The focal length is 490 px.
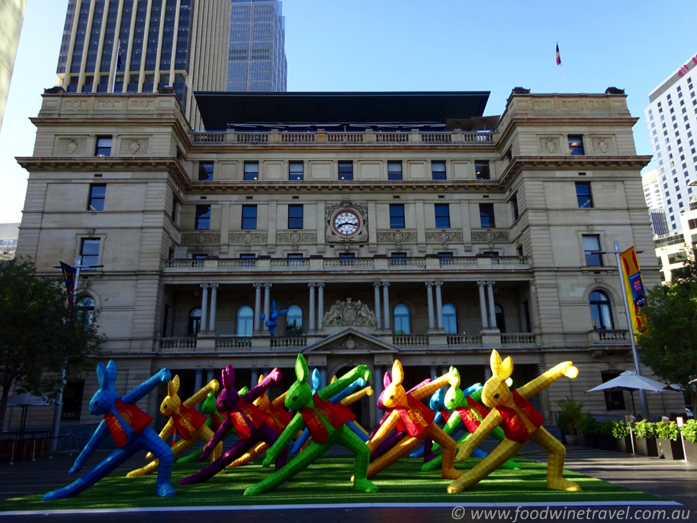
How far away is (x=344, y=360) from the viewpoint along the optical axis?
30625 millimetres

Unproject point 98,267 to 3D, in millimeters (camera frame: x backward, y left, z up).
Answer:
(-31453, 16134, -407)

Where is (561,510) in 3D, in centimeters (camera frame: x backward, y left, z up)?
(-955, -419, -489)

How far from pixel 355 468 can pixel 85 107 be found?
3449 cm

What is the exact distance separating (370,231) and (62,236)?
69.7 feet

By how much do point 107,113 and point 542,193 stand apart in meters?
31.6

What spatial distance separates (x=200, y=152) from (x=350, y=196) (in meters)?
12.4

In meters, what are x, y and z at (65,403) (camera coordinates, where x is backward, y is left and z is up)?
(-30.47, 17.70, -8.86)

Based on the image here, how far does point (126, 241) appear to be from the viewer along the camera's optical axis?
32.7 metres

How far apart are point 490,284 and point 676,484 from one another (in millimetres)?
21142

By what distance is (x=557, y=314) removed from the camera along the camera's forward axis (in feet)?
104

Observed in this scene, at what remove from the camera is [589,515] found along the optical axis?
30.6ft

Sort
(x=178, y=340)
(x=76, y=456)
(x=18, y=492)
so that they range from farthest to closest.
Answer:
(x=178, y=340) > (x=76, y=456) > (x=18, y=492)

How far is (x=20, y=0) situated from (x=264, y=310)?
2040 centimetres

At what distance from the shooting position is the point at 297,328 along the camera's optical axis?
112ft

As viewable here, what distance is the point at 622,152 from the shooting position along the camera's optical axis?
34.9m

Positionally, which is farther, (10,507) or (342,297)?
(342,297)

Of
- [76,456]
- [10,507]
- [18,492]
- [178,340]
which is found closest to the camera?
[10,507]

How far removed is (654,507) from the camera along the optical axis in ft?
32.4

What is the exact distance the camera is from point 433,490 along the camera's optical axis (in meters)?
12.0

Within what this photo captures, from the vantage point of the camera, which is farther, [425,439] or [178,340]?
[178,340]

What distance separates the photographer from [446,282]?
111ft

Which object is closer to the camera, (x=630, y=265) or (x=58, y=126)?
(x=630, y=265)
